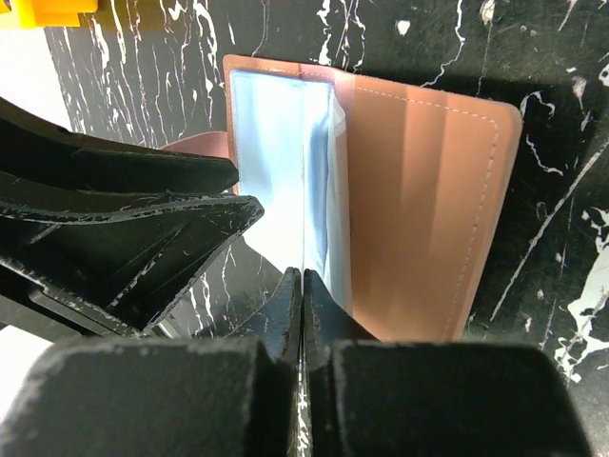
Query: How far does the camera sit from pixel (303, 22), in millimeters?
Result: Roughly 148 millimeters from the viewpoint.
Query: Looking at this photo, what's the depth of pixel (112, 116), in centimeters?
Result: Depth: 37.6 centimeters.
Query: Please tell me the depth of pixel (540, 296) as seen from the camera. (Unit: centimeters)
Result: Around 11.2 centimeters.
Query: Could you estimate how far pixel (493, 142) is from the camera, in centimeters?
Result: Estimated at 9.8 centimeters.
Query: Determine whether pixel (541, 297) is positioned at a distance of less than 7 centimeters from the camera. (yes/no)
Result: No.
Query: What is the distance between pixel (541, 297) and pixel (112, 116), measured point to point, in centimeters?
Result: Best guess: 40.1 centimeters.
